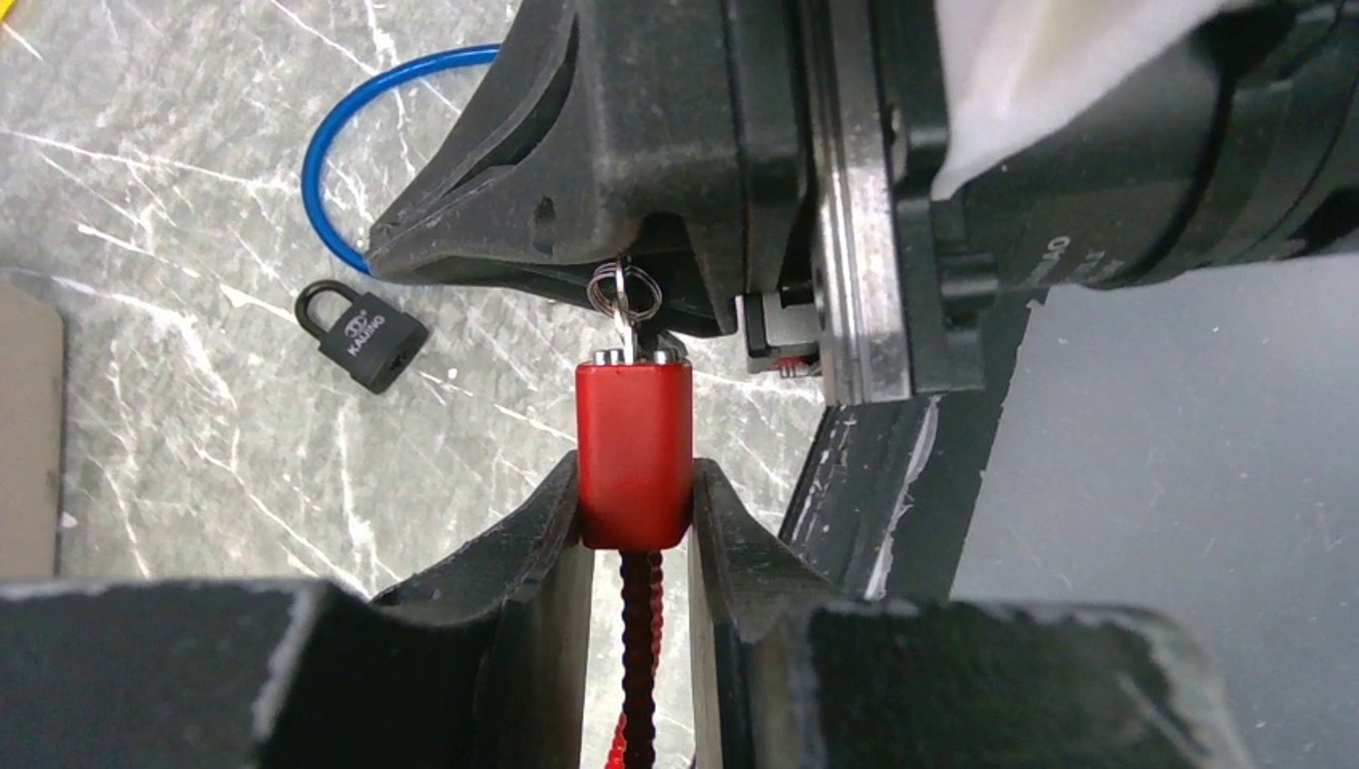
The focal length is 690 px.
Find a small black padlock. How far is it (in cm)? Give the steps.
Pixel: (375, 337)
Edges: (299, 293), (408, 365)
Size in the image = √((408 − 299)² + (365 − 293)²) = 131 px
Real size ≈ 9.4 cm
Distance = focal length × real size / size in the image = 690 × 9.4 / 131 = 49.5 cm
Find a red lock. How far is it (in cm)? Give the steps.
Pixel: (635, 396)
Edges: (633, 364), (638, 550)
Size in the image = √((638 − 633)² + (550 − 364)²) = 186 px
Real size ≈ 3.0 cm
Distance = focal length × real size / size in the image = 690 × 3.0 / 186 = 11.1 cm
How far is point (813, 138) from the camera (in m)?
0.065
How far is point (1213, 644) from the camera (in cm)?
49.2
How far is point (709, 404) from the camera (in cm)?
50.1
